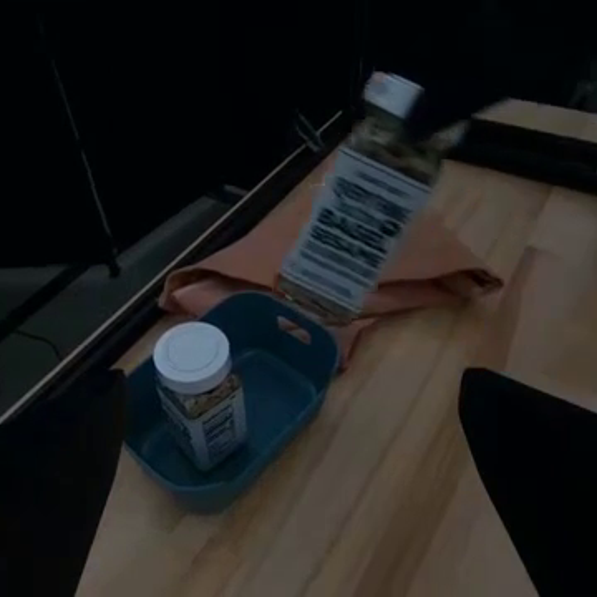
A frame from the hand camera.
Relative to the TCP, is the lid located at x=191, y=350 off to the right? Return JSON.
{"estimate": false}
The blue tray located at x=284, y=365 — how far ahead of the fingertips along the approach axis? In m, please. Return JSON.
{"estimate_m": 0.290}
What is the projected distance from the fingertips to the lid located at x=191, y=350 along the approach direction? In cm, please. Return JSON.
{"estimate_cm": 18.8}
